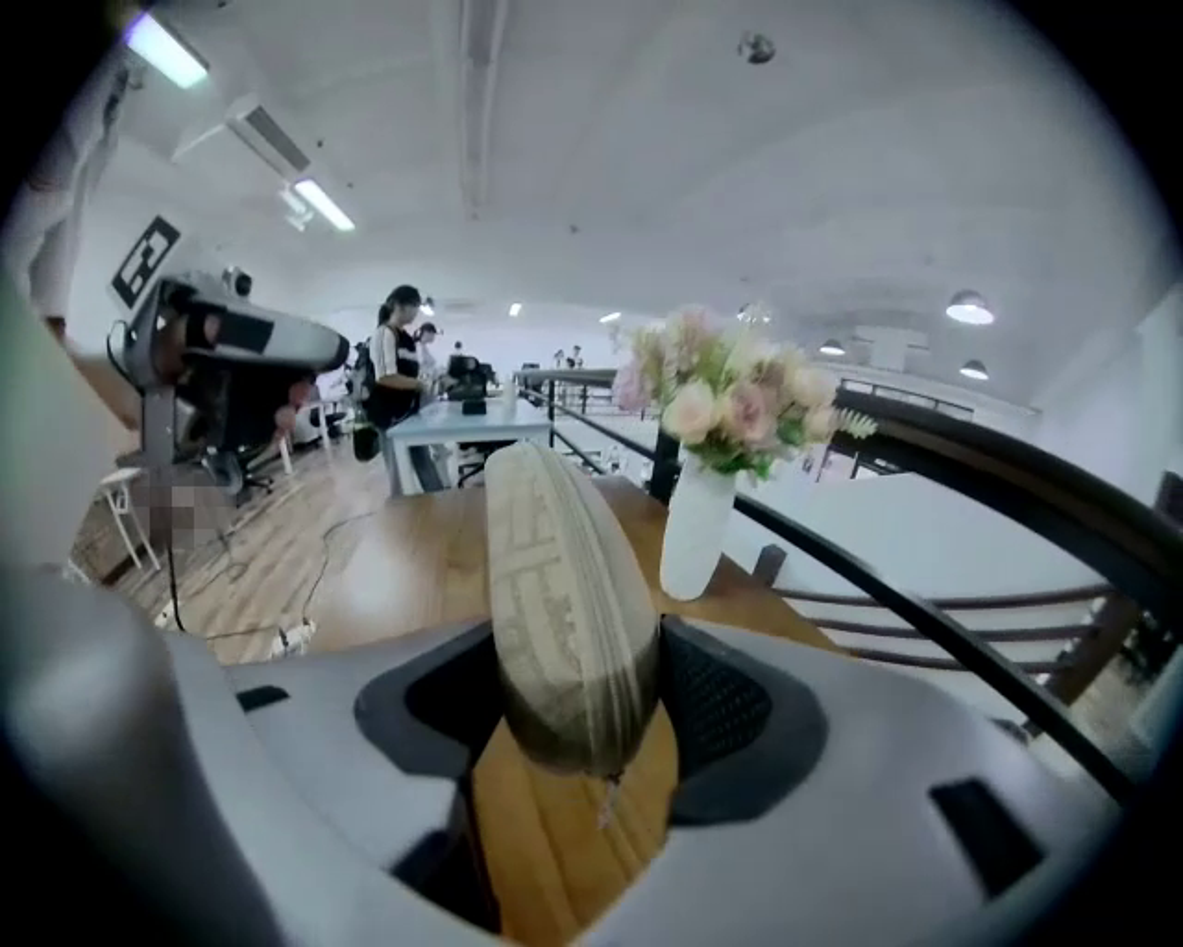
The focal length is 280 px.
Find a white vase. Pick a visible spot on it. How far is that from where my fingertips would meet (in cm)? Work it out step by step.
Where the fingertips would meet: at (573, 610), depth: about 10.7 cm
White vase: at (699, 526), depth: about 29.9 cm
Forward = object depth - fingertip depth = 29.9 - 10.7 = 19.2 cm
Right of the fingertips: about 12.9 cm
Down from the fingertips: about 0.0 cm
Straight-line distance = sqrt(forward^2 + right^2 + down^2) = sqrt(19.2^2 + 12.9^2 + 0.0^2) = 23.1 cm
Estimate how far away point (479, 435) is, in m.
1.272
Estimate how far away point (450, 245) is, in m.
2.849
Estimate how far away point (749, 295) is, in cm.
390.8
